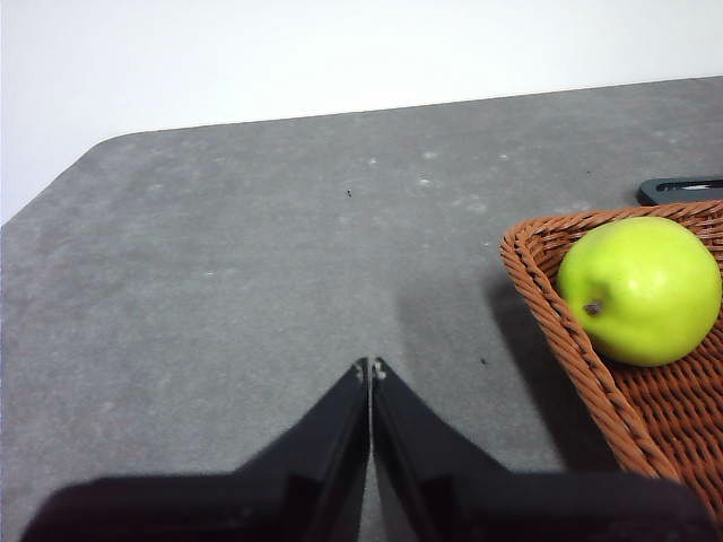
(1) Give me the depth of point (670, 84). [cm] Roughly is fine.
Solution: About 75 cm.
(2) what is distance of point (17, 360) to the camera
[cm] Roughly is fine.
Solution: About 33 cm from the camera.
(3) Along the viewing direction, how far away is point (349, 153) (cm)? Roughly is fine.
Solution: I'd say 61 cm.
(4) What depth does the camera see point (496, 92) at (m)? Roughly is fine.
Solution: Roughly 0.76 m.
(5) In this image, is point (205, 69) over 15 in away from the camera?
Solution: Yes.
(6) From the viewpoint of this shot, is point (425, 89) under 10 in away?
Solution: No.
